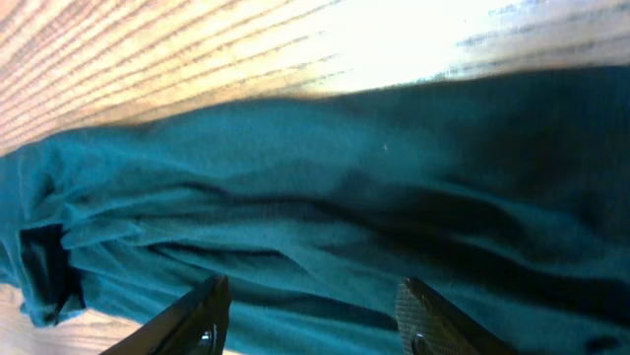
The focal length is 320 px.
How far would the fingers have to move in a straight line to touch the shirt at pixel (345, 197), in centimeters?
6.3 cm
